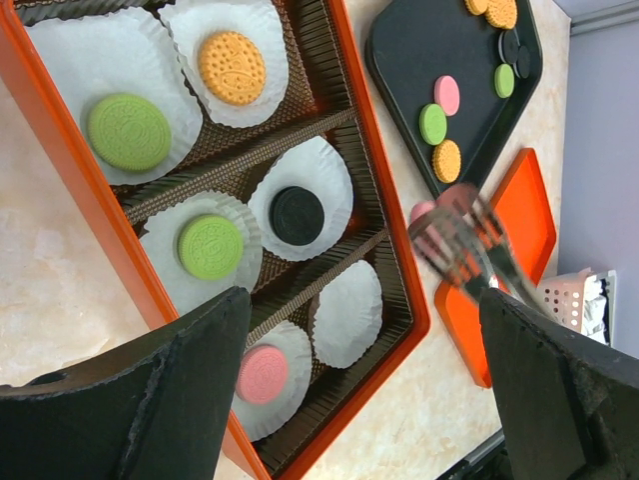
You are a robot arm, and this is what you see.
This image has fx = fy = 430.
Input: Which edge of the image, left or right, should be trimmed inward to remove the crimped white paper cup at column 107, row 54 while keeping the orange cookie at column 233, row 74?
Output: Left
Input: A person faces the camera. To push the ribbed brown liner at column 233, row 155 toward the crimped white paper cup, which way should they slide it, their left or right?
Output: Right
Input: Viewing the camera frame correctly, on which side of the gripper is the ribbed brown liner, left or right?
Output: Left
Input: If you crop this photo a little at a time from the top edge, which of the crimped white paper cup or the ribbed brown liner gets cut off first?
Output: The crimped white paper cup
